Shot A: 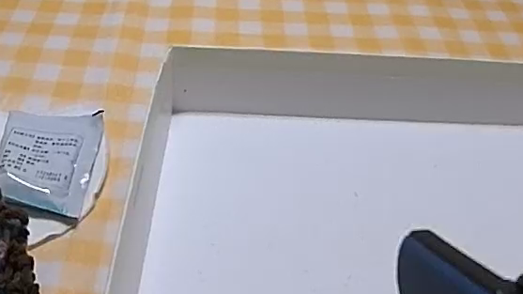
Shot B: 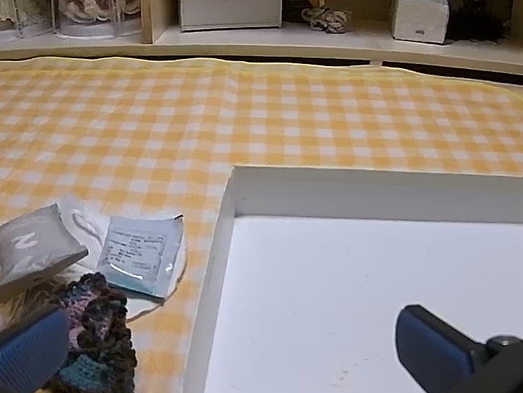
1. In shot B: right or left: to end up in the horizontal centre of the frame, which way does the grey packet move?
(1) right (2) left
1
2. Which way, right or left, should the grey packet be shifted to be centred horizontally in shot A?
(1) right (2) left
1
